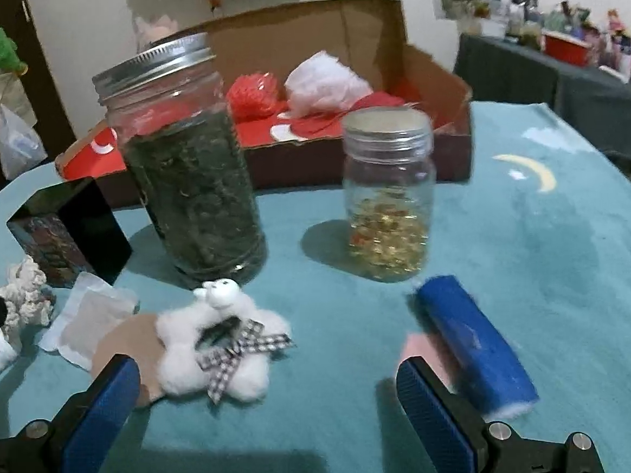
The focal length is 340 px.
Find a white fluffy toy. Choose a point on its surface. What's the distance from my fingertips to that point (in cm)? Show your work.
Where the fingertips would meet: pixel (268, 358), depth ≈ 12.9 cm
White fluffy toy: pixel (237, 371), depth ≈ 12.3 cm
Forward = object depth - fingertip depth = 12.3 - 12.9 = -0.6 cm
Right of the fingertips ≈ -1.2 cm
Down from the fingertips ≈ 0.4 cm
Straight-line distance = sqrt(forward^2 + right^2 + down^2) = sqrt((-0.6)^2 + (-1.2)^2 + 0.4^2) = 1.4 cm
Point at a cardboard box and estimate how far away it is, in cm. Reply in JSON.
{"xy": [364, 31], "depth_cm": 33.9}
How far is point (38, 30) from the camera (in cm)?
105.0
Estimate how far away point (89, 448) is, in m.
0.071
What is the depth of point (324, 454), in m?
0.106
